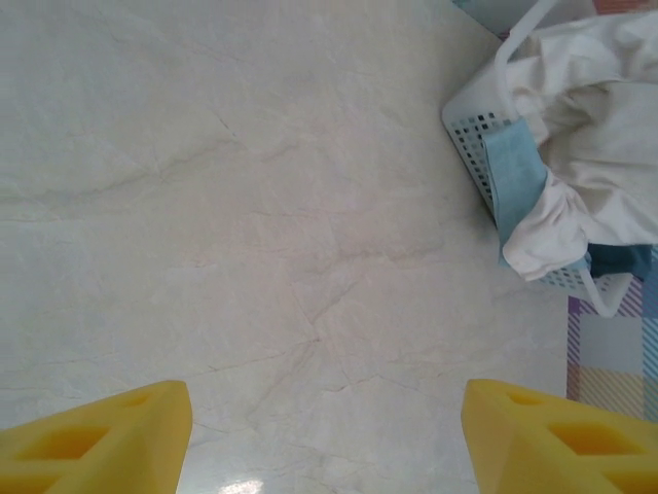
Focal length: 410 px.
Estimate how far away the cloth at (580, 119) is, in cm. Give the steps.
Actual size ≈ 25.3 cm
Edges: (580, 22), (580, 257)
Size in pixels = 257 − 22 = 235 px
Depth = focal length × actual size / size in pixels = 410 × 25.3 / 235 = 44.1 cm
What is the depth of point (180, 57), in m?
0.305
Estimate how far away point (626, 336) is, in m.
0.635
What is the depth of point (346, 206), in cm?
39.2
